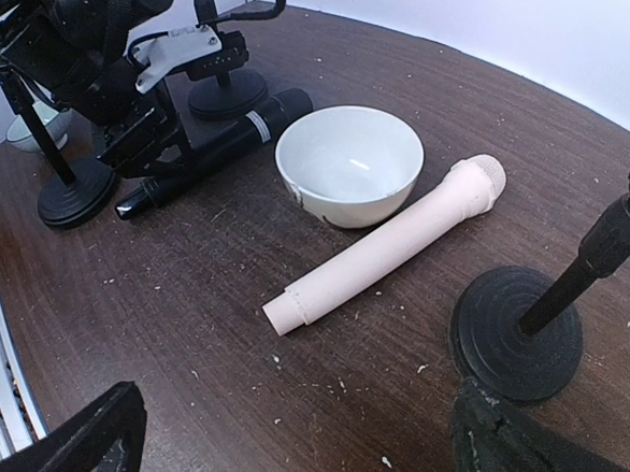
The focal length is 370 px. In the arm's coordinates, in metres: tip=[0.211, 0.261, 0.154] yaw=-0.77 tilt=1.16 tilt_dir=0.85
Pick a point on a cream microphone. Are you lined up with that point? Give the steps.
Cream microphone: at (469, 191)
Spot straight below the gripper: (323, 449)
Error right in the picture ≈ 0.129 m
Error up in the picture ≈ 0.170 m
Picture right, in the arm's axes = (cos(yaw), sin(yaw)) = (cos(-0.77), sin(-0.77)) = (0.718, -0.696)
Picture up, in the arm's axes = (-sin(yaw), cos(yaw)) = (0.696, 0.718)
Move = error right · picture right + error up · picture up = 0.129 · (0.718, -0.696) + 0.170 · (0.696, 0.718) = (0.211, 0.032) m
Goal = tip + move = (0.211, 0.261) + (0.211, 0.032) = (0.422, 0.293) m
Distance to move = √(0.211² + 0.032²) = 0.213 m
Lined up (within 0.02 m)? 0.213 ≥ 0.02, so no
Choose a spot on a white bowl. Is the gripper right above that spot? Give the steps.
White bowl: at (348, 160)
Spot straight below the gripper: (323, 449)
Error right in the picture ≈ 0.038 m
Error up in the picture ≈ 0.234 m
Picture right, in the arm's axes = (cos(yaw), sin(yaw)) = (cos(-0.77), sin(-0.77)) = (0.718, -0.696)
Picture up, in the arm's axes = (-sin(yaw), cos(yaw)) = (0.696, 0.718)
Move = error right · picture right + error up · picture up = 0.038 · (0.718, -0.696) + 0.234 · (0.696, 0.718) = (0.190, 0.142) m
Goal = tip + move = (0.211, 0.261) + (0.190, 0.142) = (0.401, 0.403) m
Distance to move = √(0.190² + 0.142²) = 0.237 m
Lined up (within 0.02 m)? 0.237 ≥ 0.02, so no
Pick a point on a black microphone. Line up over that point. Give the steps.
Black microphone: at (262, 125)
Spot straight below the gripper: (323, 449)
Error right in the picture ≈ -0.044 m
Error up in the picture ≈ 0.293 m
Picture right, in the arm's axes = (cos(yaw), sin(yaw)) = (cos(-0.77), sin(-0.77)) = (0.718, -0.696)
Picture up, in the arm's axes = (-sin(yaw), cos(yaw)) = (0.696, 0.718)
Move = error right · picture right + error up · picture up = -0.044 · (0.718, -0.696) + 0.293 · (0.696, 0.718) = (0.172, 0.241) m
Goal = tip + move = (0.211, 0.261) + (0.172, 0.241) = (0.383, 0.502) m
Distance to move = √(0.172² + 0.241²) = 0.296 m
Lined up before the move (within 0.02 m)? 0.296 ≥ 0.02, so no
